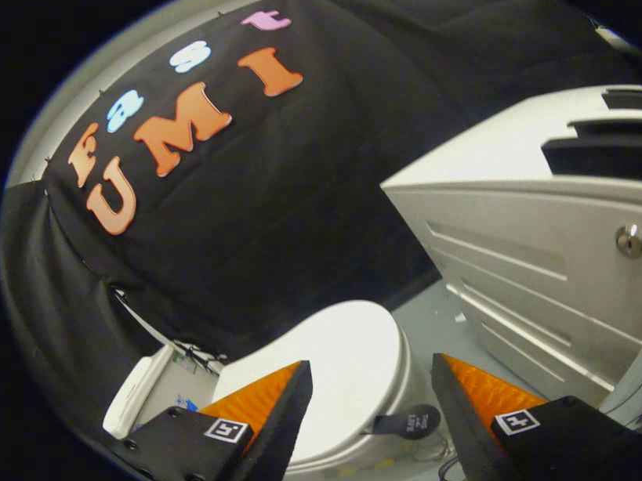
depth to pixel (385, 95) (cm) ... 69.3
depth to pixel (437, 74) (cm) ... 63.8
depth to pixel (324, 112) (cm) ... 72.0
